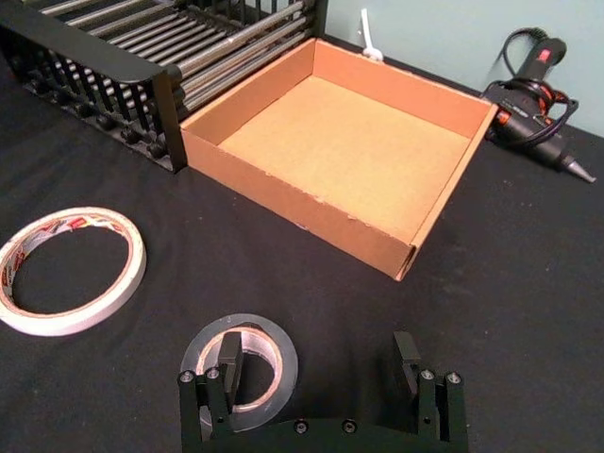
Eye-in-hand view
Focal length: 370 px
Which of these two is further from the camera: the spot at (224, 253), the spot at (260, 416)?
the spot at (224, 253)
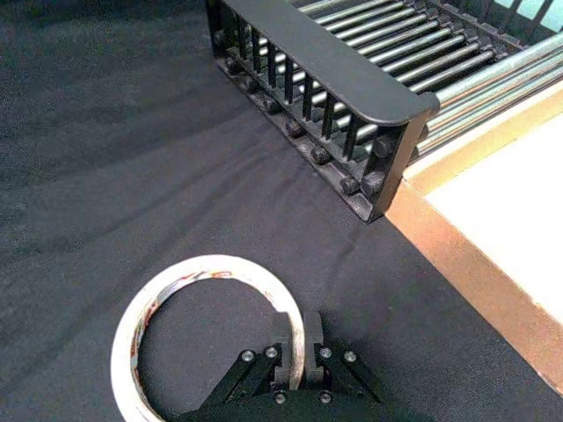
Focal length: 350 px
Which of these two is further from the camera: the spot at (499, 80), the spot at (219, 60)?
the spot at (219, 60)
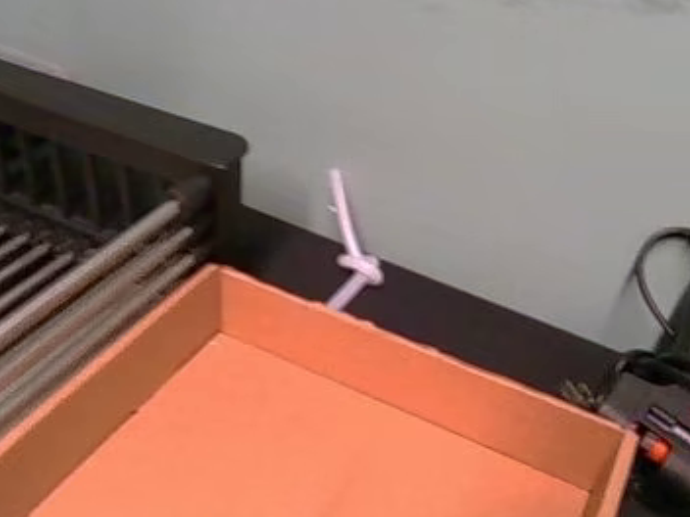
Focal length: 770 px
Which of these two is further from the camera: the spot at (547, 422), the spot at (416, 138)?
the spot at (416, 138)
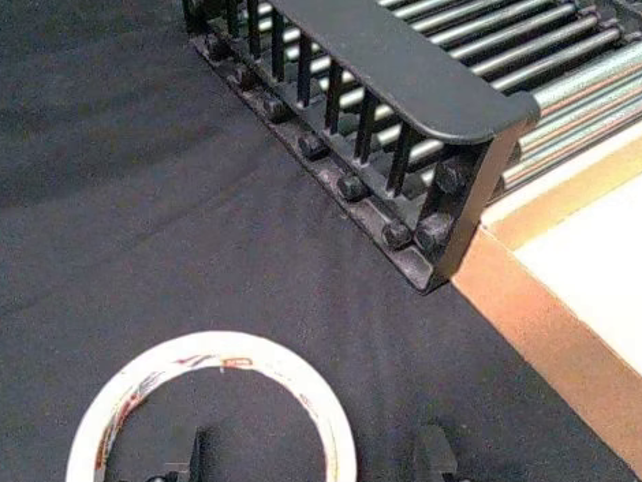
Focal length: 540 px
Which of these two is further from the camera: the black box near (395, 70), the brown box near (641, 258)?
the brown box
